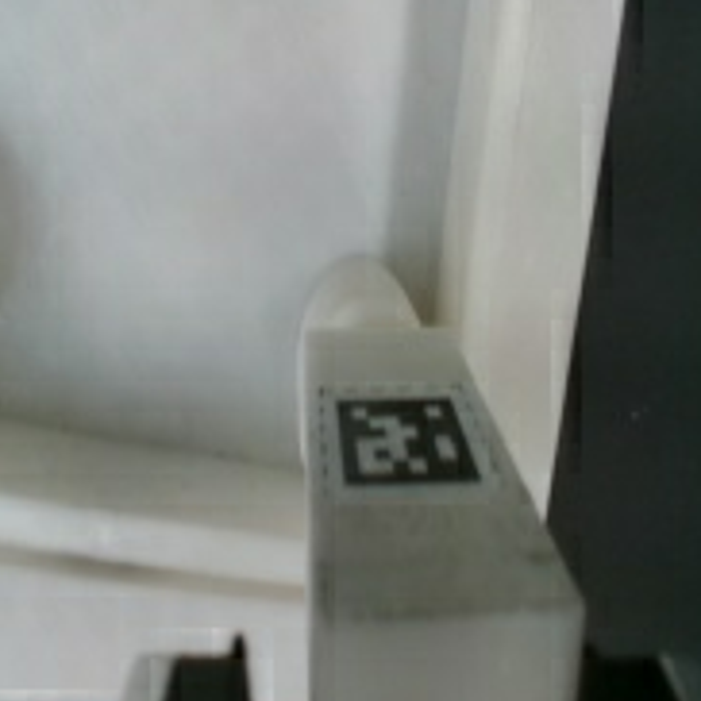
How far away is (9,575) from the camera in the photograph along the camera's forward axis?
0.450ft

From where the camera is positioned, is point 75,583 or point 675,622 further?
point 675,622

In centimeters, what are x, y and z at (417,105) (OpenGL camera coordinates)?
(1.7, 3.5, -15.5)

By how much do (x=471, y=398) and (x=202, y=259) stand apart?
0.08 meters

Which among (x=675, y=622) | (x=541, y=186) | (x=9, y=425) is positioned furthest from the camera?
(x=675, y=622)

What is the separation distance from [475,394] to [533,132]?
44mm

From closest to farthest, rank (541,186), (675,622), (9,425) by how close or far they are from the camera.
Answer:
1. (541,186)
2. (9,425)
3. (675,622)

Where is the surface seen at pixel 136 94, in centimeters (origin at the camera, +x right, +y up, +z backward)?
(-5.1, 3.4, -14.8)

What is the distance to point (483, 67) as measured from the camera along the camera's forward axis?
13.8 cm

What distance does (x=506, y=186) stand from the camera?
0.14 meters

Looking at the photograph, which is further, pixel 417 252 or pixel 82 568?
pixel 417 252

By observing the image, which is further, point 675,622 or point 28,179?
point 675,622

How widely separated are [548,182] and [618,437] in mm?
68

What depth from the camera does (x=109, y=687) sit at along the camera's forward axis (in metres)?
0.14

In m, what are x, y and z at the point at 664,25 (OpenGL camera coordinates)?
(0.084, 0.049, -0.162)

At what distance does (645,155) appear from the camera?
0.549ft

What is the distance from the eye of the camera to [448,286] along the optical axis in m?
0.15

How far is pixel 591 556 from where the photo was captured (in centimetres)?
18.6

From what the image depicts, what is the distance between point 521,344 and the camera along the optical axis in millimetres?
141

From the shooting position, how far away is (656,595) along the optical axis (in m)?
0.19

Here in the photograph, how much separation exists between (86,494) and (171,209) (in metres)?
0.04

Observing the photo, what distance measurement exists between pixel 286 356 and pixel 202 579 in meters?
0.04
